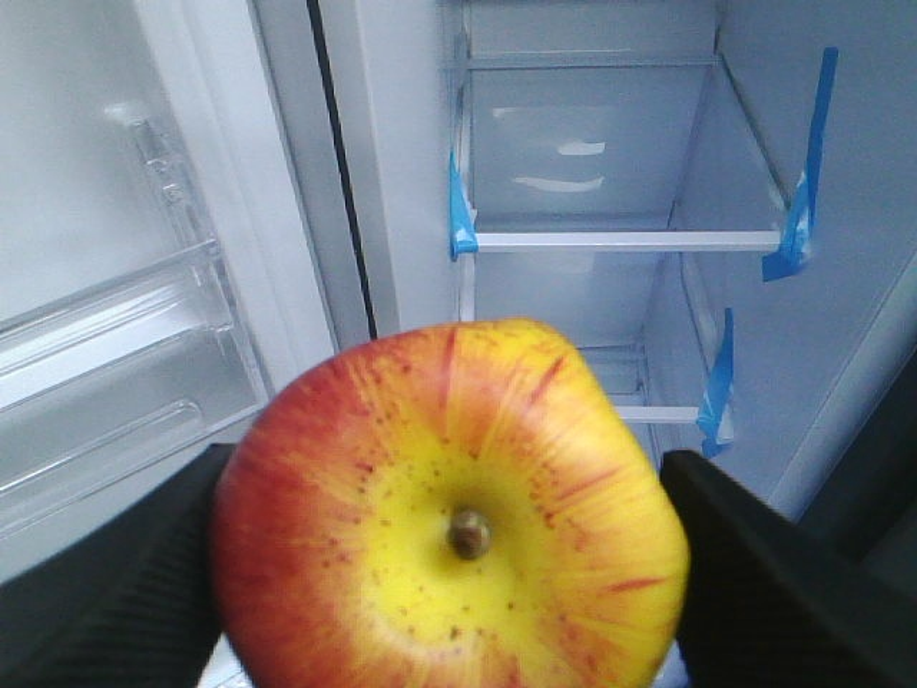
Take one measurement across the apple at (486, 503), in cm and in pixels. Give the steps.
True span ≈ 6.1 cm
Edge pixels: (215, 503), (669, 503)
Span in pixels = 669 − 215 = 454 px
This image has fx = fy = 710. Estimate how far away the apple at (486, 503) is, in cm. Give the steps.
Depth = focal length × true span / span in pixels = 710 × 6.1 / 454 = 9.5 cm
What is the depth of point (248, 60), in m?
0.275
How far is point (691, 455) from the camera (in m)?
0.108
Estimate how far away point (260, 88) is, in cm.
28.4
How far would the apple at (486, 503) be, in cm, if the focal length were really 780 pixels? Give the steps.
Depth = focal length × true span / span in pixels = 780 × 6.1 / 454 = 10.5 cm
